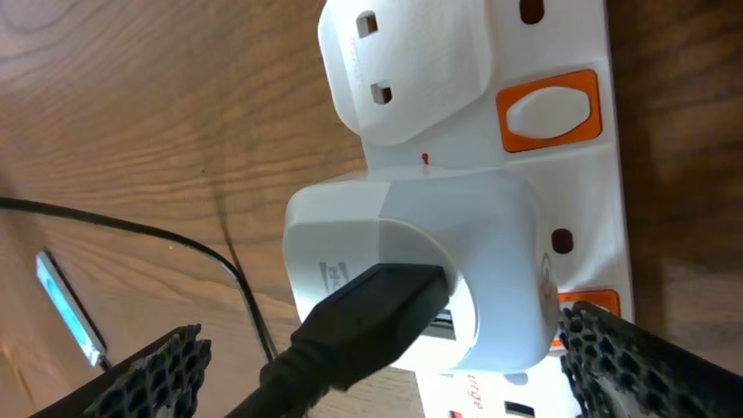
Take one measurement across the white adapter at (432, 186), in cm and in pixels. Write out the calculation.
True size ≈ 7.5 cm
Edges: (311, 186), (620, 186)
Apparent size = 620 - 311 = 309 px
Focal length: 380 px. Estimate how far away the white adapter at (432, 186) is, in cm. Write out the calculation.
Depth = focal length · true size / apparent size = 380 · 7.5 / 309 = 9.2 cm
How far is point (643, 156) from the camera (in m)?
0.099
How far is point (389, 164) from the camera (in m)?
0.113
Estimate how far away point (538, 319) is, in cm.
7.1
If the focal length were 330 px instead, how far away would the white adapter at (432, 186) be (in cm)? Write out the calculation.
Depth = focal length · true size / apparent size = 330 · 7.5 / 309 = 8.0 cm
